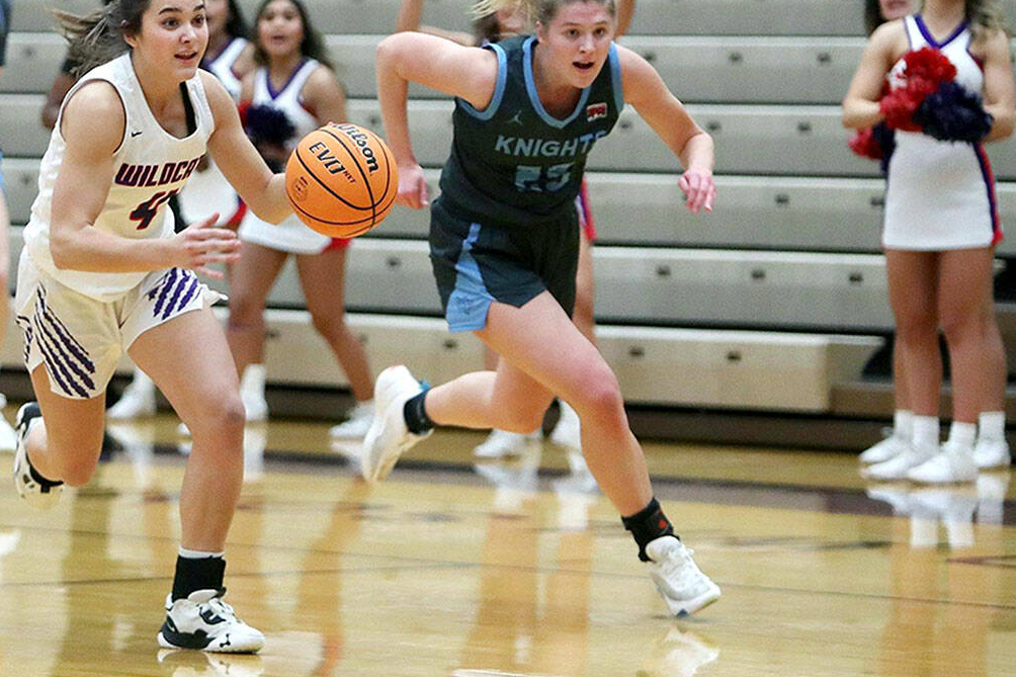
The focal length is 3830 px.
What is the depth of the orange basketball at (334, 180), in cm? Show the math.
Edge pixels: (343, 123), (342, 239)
Physical span ≈ 26.9 cm
Span in the image = sqrt((343 - 342)^2 + (239 - 123)^2) = 116 px
Distance = focal length * physical span / span in the image = 3830 * 26.9 / 116 = 888.2 cm
